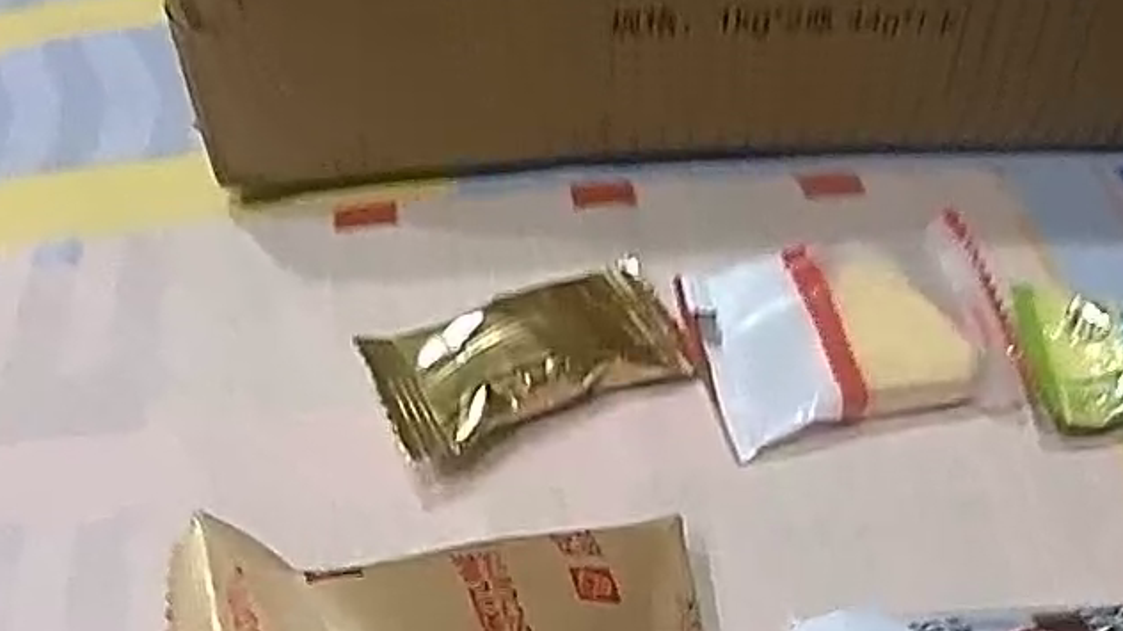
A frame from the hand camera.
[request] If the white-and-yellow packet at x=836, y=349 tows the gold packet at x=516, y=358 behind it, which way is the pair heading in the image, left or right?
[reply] Right
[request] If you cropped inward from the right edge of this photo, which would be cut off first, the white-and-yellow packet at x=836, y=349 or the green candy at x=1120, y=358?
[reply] The green candy
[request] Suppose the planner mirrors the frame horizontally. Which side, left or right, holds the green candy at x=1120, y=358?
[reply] Left
